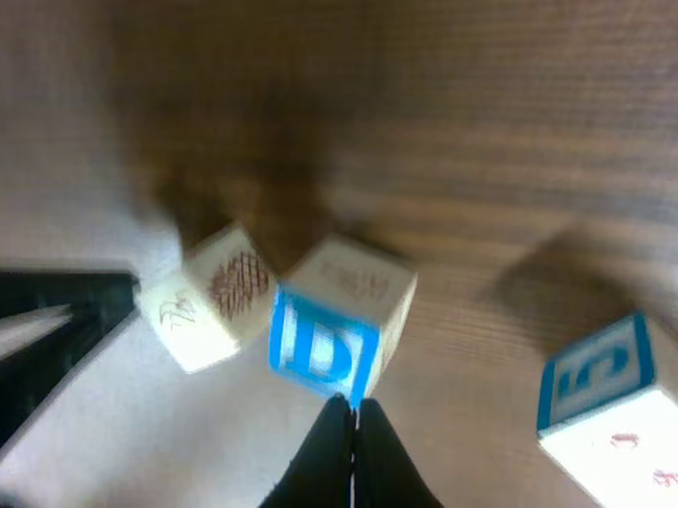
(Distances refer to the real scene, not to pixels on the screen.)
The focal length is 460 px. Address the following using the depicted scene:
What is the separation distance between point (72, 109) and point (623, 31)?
16.9 centimetres

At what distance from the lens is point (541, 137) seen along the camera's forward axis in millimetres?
102

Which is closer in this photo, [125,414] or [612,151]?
[612,151]

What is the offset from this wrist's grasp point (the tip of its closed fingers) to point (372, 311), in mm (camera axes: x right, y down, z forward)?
(6, -20, 18)

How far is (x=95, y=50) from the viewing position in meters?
0.148

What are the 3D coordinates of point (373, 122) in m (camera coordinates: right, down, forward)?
(0.009, -0.034, 0.118)

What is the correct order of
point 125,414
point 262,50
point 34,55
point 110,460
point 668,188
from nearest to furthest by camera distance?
point 668,188
point 262,50
point 34,55
point 125,414
point 110,460

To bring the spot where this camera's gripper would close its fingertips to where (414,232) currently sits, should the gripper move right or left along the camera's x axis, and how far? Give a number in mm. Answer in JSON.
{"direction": "right", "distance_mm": 19}

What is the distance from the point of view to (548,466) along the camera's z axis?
14.2 cm

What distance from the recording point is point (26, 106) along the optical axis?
0.572 feet

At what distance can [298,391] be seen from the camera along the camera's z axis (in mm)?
178

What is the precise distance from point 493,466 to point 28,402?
151 mm

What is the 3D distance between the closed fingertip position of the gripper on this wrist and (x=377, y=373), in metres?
0.033

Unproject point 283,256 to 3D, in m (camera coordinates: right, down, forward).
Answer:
(-0.018, 0.001, 0.151)

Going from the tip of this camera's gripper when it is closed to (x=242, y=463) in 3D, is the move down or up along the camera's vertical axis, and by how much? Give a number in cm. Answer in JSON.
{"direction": "down", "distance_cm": 6.6}

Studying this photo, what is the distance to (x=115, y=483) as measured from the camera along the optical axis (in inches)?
11.78

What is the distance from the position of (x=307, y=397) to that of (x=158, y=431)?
4.34 inches

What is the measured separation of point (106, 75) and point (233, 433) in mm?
157

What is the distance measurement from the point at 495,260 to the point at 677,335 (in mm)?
46

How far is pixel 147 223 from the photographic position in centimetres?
17.3

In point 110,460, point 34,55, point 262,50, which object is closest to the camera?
point 262,50

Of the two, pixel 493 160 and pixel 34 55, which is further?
pixel 34 55

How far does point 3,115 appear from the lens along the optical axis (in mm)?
182

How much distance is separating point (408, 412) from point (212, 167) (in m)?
0.105

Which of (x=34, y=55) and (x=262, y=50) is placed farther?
(x=34, y=55)

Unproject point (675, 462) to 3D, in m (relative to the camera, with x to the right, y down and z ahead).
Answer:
(0.066, 0.041, 0.087)

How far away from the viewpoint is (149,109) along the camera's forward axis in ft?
0.488
